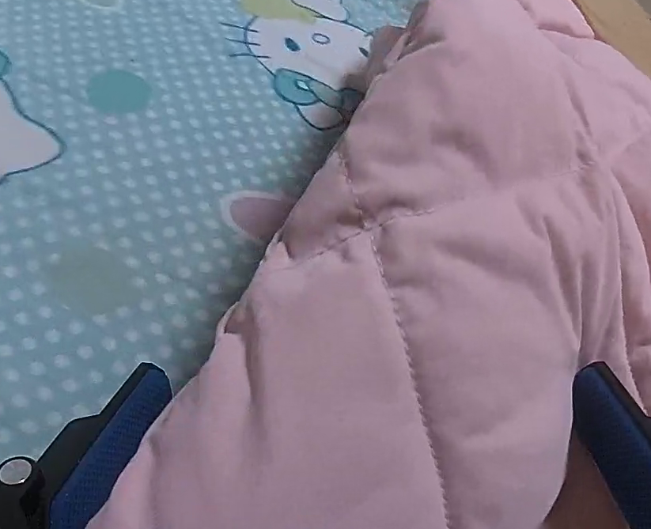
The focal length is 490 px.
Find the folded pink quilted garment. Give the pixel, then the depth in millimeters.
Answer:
(497, 288), 97 millimeters

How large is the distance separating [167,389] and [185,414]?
0.01 metres

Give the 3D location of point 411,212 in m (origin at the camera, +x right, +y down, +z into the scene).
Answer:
(0.019, -0.011, 0.106)

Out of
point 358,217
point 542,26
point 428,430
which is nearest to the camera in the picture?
point 428,430

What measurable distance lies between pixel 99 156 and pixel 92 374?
0.07 m

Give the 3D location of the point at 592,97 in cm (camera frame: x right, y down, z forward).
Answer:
(8.6, -5.4, 13.4)

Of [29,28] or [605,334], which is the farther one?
[29,28]

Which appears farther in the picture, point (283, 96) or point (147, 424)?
point (283, 96)

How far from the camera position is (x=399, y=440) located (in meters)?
0.09

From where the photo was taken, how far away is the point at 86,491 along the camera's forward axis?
73mm

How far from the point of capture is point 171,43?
0.540 feet

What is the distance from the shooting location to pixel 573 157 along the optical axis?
0.12m

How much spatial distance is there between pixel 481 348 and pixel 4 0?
0.643 feet

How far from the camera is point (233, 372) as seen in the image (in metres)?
0.10

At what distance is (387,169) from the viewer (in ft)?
0.36

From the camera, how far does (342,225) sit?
0.11 metres

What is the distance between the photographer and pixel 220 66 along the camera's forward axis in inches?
6.72

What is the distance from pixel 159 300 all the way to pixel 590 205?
0.11 m
